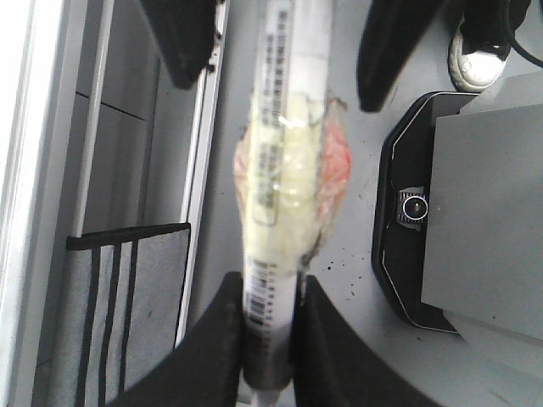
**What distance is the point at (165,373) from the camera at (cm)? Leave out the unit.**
6.9

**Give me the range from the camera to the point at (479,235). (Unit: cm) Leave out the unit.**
64.3

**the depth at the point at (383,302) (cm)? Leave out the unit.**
99.9

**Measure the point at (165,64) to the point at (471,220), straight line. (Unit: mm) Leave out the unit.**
678

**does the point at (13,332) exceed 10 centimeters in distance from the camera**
Yes.

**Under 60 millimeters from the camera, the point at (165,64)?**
No.

